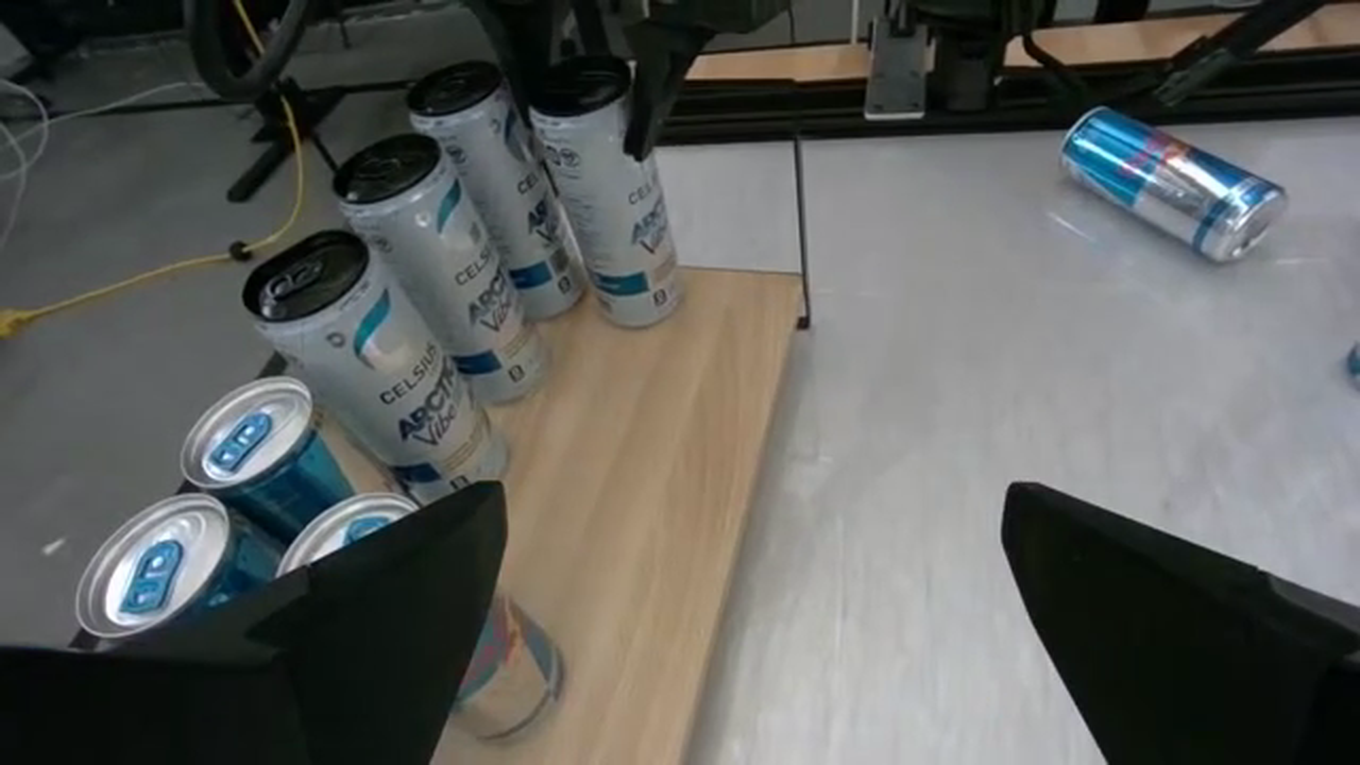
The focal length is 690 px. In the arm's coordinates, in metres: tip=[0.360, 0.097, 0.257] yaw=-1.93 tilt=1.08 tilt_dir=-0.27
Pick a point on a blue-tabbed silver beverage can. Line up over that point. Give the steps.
Blue-tabbed silver beverage can: at (185, 555)
Going straight down, the gripper lands: below the image
Error right in the image ~ -0.195 m
Error up in the image ~ 0.052 m
Image right, in the arm's axes = (cos(yaw), sin(yaw)) = (cos(-1.93), sin(-1.93)) = (-0.352, -0.936)
Image up, in the arm's axes = (-sin(yaw), cos(yaw)) = (0.936, -0.352)
Move = error right * image right + error up * image up = -0.195 * (-0.352, -0.936) + 0.052 * (0.936, -0.352) = (0.117, 0.164) m
New position = tip + move = (0.360, 0.097) + (0.117, 0.164) = (0.477, 0.261) m
Distance to move = sqrt(0.117**2 + 0.164**2) = 0.201 m
Lined up before the move (within 0.02 m)? 0.201 >= 0.02, so no
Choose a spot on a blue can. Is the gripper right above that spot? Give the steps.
Blue can: at (270, 457)
Going straight down, the gripper lands: below the image
Error right in the image ~ -0.177 m
Error up in the image ~ 0.087 m
Image right, in the arm's axes = (cos(yaw), sin(yaw)) = (cos(-1.93), sin(-1.93)) = (-0.352, -0.936)
Image up, in the arm's axes = (-sin(yaw), cos(yaw)) = (0.936, -0.352)
Move = error right * image right + error up * image up = -0.177 * (-0.352, -0.936) + 0.087 * (0.936, -0.352) = (0.144, 0.135) m
New position = tip + move = (0.360, 0.097) + (0.144, 0.135) = (0.504, 0.232) m
Distance to move = sqrt(0.144**2 + 0.135**2) = 0.197 m
Lined up (within 0.02 m)? 0.197 >= 0.02, so no
